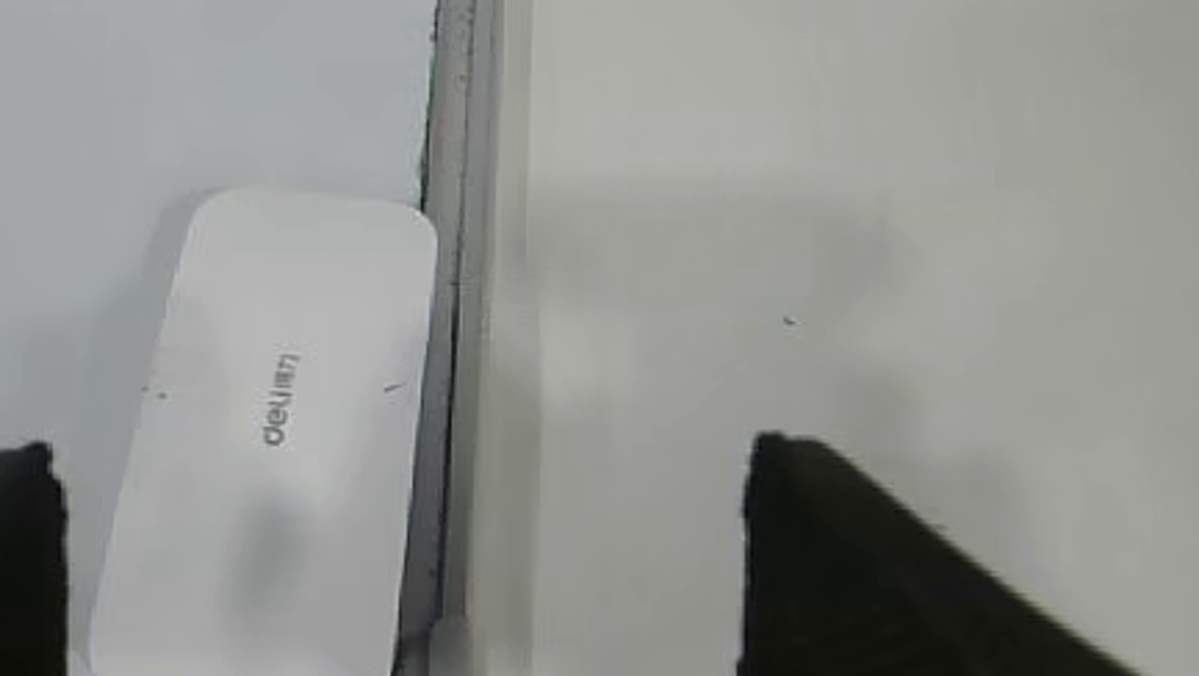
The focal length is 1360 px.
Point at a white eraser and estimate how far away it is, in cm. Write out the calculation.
Location: (250, 588)
Edge pixels: (131, 450), (412, 482)
Size in the image = √((412 - 131)² + (482 - 450)²) = 283 px
Actual size ≈ 6.0 cm
Distance from the camera = focal length · actual size / size in the image = 1360 · 6.0 / 283 = 28.8 cm
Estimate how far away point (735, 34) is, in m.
0.422
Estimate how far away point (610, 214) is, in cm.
38.2
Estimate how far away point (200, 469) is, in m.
0.287
